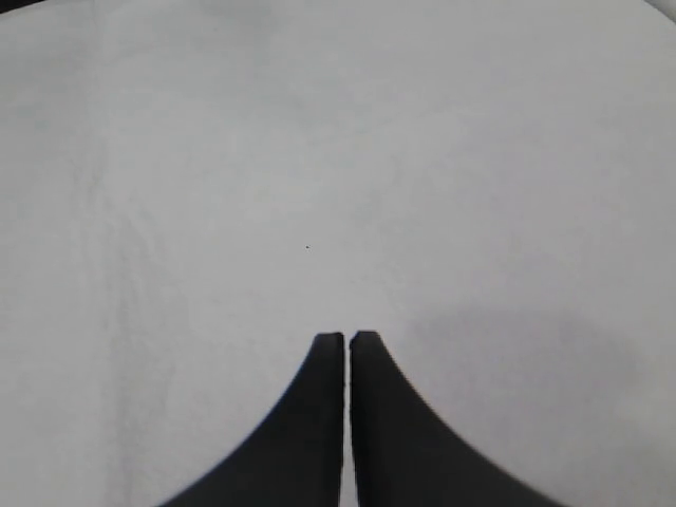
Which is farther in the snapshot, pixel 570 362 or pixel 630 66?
pixel 630 66

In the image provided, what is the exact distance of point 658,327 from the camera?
22.5 cm

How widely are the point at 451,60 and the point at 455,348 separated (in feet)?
0.76

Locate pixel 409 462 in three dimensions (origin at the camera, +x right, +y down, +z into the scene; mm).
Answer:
(10, 33, 74)

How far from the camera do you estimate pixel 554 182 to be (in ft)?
0.95

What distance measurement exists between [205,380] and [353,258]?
3.58 inches

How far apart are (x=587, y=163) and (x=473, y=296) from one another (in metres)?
0.12

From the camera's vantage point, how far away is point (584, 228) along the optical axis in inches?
10.44

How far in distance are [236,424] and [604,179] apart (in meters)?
0.23

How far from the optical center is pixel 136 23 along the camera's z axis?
0.46m

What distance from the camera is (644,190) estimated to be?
27.9cm

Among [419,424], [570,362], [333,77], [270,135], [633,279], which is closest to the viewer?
[419,424]

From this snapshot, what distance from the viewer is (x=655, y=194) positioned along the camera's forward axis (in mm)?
277

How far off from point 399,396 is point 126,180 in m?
0.27

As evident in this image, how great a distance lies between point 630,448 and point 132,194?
27.8 centimetres

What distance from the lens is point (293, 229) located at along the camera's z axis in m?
0.28

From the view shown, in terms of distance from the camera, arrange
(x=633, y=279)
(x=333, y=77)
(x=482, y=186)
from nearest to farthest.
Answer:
(x=633, y=279), (x=482, y=186), (x=333, y=77)

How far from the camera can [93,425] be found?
0.22m

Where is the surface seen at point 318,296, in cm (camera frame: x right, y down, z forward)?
(-1.1, 3.1, 25.0)

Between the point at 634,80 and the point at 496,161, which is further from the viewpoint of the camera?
the point at 634,80

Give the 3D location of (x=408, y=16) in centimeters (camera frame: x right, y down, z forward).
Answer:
(5.4, -17.5, 42.4)

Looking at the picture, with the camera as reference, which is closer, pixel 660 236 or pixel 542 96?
pixel 660 236

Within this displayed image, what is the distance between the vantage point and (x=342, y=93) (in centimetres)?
36.1
